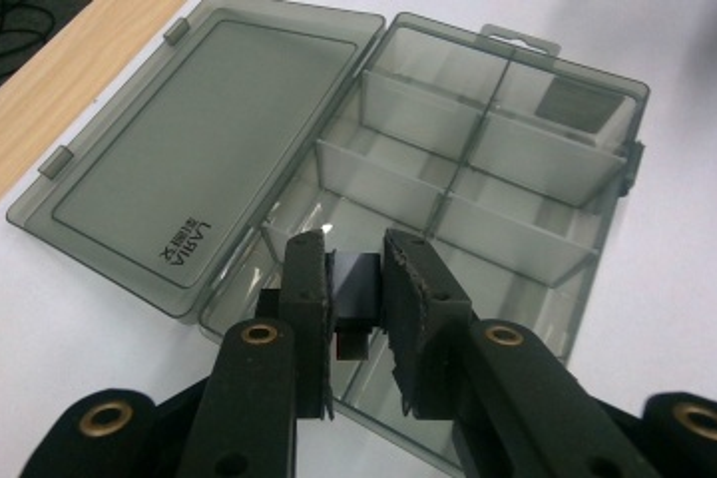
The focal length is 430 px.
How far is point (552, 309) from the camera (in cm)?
20.3
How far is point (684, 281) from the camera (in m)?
0.206
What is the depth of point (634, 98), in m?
0.203
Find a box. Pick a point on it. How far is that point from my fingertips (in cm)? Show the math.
Where the fingertips would meet: pixel (353, 267), depth ≈ 11.4 cm
Box: pixel (532, 158), depth ≈ 20.9 cm
Ahead = object depth − fingertip depth = 20.9 − 11.4 = 9.5 cm
Right of the fingertips ≈ 9.5 cm
Down from the fingertips ≈ -4.7 cm
Straight-line distance = √(ahead² + right² + down²) = √(9.5² + 9.5² + (-4.7)²) = 14.2 cm
